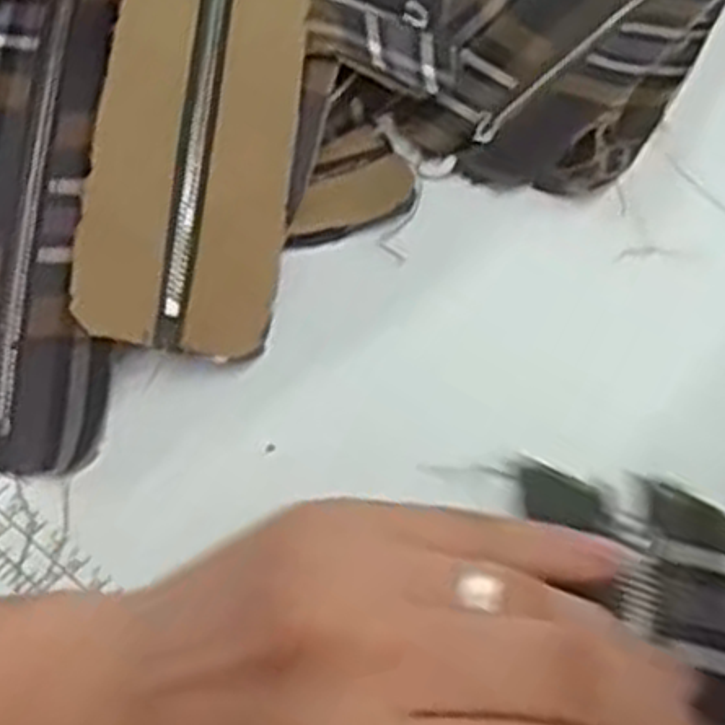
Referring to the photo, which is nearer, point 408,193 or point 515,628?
point 515,628

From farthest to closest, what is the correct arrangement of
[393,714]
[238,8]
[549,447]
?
[238,8]
[549,447]
[393,714]

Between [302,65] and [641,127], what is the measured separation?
136 mm

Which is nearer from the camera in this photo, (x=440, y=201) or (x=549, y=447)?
(x=549, y=447)

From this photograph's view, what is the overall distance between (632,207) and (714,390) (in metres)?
0.083

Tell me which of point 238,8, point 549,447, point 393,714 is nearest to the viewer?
point 393,714

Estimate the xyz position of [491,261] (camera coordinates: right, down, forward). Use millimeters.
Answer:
(46, -36, 428)

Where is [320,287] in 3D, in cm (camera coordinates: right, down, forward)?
(-1.5, -2.6, 41.3)

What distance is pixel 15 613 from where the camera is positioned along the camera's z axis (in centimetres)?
27.0

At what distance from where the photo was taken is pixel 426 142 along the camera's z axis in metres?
0.469

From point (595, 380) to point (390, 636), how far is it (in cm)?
19.2

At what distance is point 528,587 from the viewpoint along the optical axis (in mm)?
251

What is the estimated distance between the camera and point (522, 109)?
47.8 centimetres

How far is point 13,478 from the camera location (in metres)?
0.368

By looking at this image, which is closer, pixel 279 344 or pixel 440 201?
pixel 279 344

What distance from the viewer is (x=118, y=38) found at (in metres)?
0.405

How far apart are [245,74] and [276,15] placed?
28 millimetres

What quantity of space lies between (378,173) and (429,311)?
0.066 metres

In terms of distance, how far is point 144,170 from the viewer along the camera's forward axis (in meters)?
0.394

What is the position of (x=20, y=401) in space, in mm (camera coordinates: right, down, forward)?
(-111, 13, 374)

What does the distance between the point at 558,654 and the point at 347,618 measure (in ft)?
0.135

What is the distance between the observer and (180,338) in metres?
0.388

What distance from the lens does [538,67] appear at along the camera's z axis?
1.614ft
